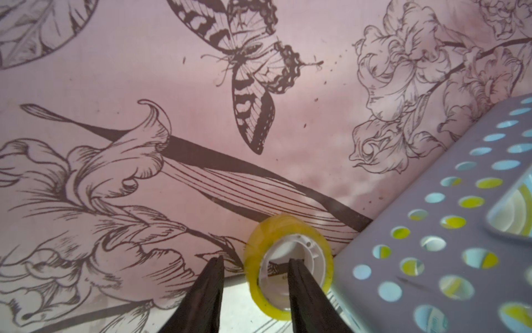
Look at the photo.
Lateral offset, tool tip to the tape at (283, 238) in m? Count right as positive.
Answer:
0.013
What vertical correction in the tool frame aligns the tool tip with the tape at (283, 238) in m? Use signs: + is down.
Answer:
-0.014
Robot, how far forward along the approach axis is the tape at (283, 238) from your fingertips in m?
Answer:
0.005
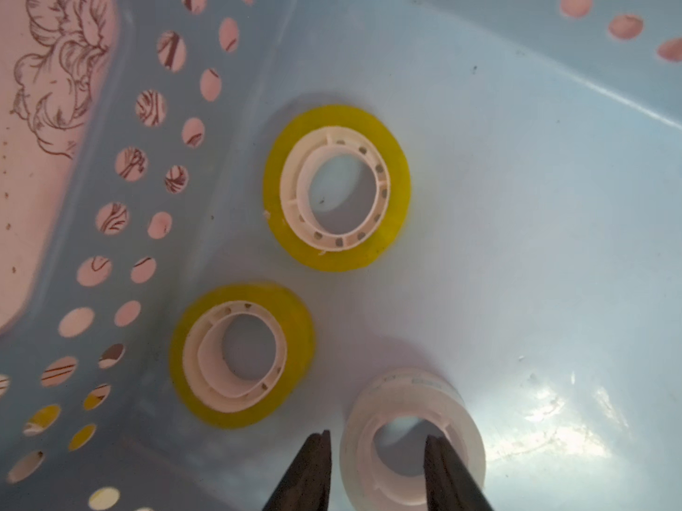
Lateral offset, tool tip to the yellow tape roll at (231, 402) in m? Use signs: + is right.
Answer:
-0.052
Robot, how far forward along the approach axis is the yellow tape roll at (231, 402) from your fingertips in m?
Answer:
0.018
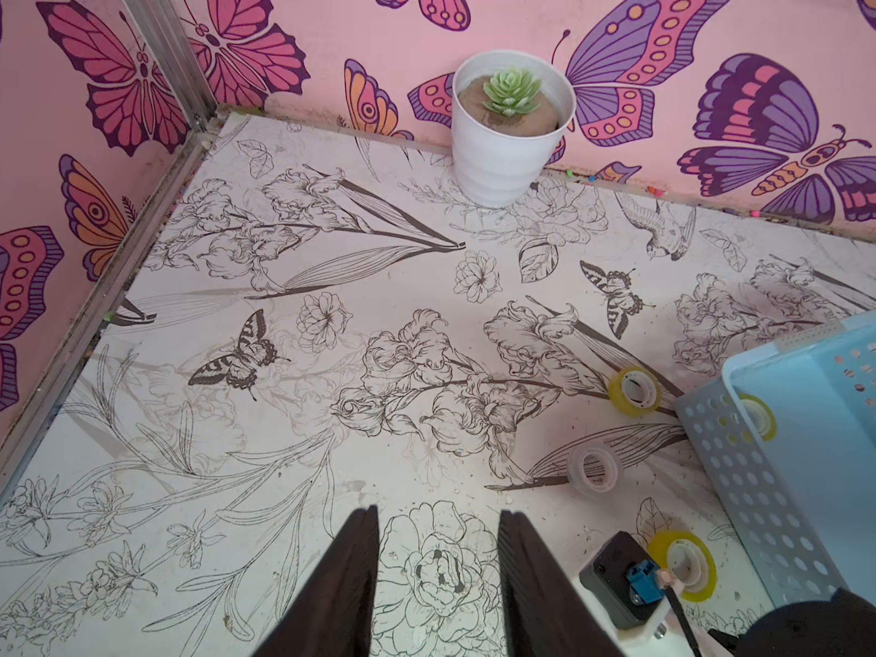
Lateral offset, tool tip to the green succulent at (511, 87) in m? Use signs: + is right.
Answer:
0.072
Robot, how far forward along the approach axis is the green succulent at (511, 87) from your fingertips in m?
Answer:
0.376
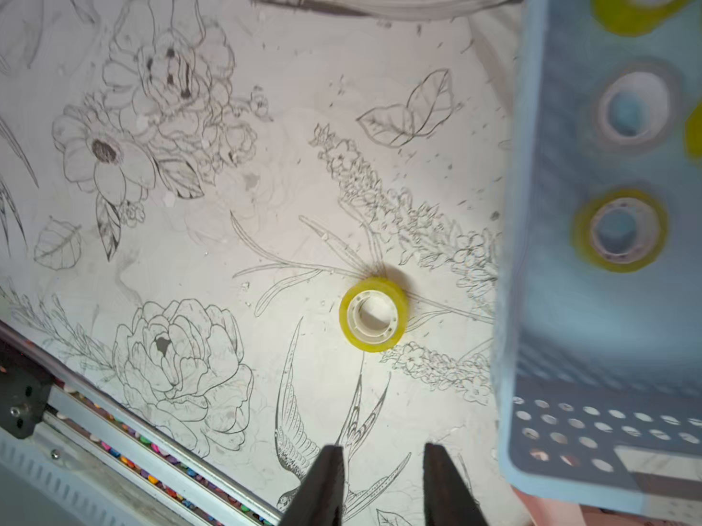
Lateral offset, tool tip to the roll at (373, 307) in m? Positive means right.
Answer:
-0.009
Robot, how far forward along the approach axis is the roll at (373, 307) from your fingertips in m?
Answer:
0.145
